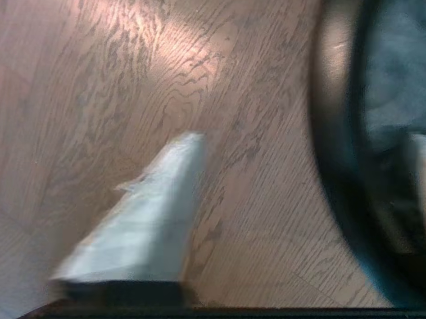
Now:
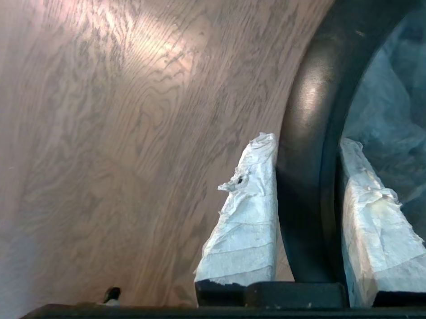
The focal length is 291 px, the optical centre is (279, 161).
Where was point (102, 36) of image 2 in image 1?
[131, 38]
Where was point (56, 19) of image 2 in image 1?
[89, 21]
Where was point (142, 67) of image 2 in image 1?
[168, 70]
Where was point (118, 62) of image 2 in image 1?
[145, 64]
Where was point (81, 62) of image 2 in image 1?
[110, 63]
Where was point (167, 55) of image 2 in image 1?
[193, 58]
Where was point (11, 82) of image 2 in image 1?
[43, 79]
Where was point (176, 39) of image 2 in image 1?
[202, 44]
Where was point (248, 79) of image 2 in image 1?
[272, 86]
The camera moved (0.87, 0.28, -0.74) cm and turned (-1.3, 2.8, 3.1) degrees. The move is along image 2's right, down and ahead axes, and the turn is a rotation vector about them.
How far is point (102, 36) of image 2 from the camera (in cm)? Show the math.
Same point in image 1: (131, 38)
Lens distortion: small
Without the rotation = (131, 38) rotated by (1.3, -2.8, -3.1) degrees = (104, 36)
Disparity in x = 104 - 102 = 2 px, too small to triangulate
Depth by eye ≈ 52.1 cm
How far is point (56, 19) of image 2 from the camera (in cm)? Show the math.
Same point in image 1: (89, 21)
Lens distortion: small
Without the rotation = (89, 21) rotated by (1.3, -2.8, -3.1) degrees = (58, 19)
Disparity in x = 58 - 56 = 2 px, too small to triangulate
Depth by eye ≈ 54.4 cm
